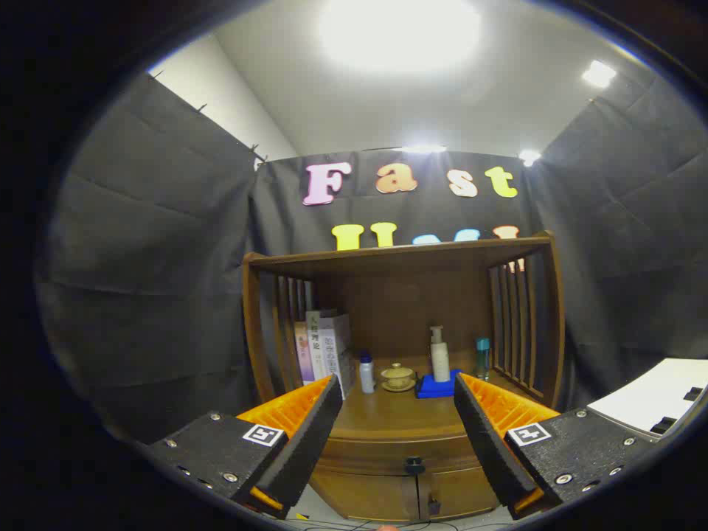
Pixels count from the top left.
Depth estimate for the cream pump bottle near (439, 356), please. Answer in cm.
~55.0 cm

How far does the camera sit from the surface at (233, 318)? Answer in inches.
~36.7 in

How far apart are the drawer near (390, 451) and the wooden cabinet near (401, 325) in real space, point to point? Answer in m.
~0.416 m

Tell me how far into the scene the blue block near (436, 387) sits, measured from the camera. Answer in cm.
~49.7 cm

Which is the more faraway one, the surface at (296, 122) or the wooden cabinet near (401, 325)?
the surface at (296, 122)

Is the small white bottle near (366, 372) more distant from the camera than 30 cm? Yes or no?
yes

